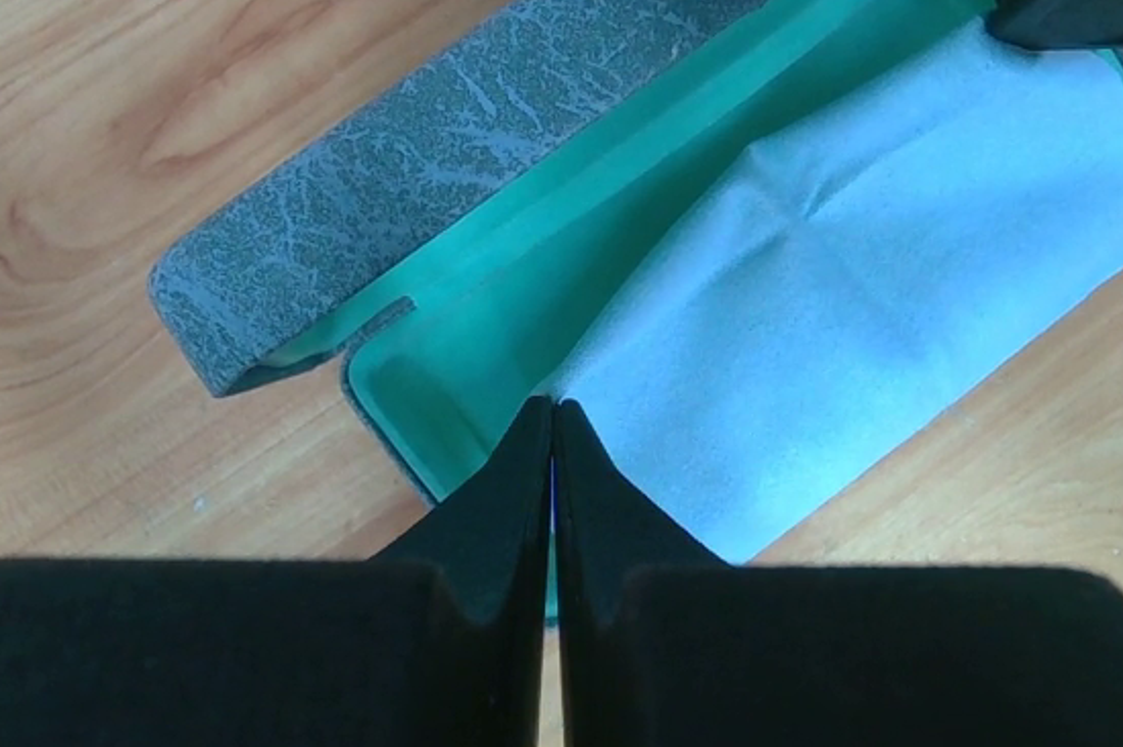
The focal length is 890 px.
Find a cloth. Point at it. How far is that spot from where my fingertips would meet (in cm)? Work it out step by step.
Where the fingertips would meet: at (548, 419), depth ≈ 14.9 cm
Cloth: at (907, 229), depth ≈ 16.8 cm
Ahead = object depth - fingertip depth = 16.8 - 14.9 = 1.9 cm
Right of the fingertips ≈ 6.9 cm
Down from the fingertips ≈ -3.4 cm
Straight-line distance = √(ahead² + right² + down²) = √(1.9² + 6.9² + (-3.4)²) = 7.9 cm
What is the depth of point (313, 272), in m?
0.095
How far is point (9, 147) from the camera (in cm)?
16.8
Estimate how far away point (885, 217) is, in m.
0.168
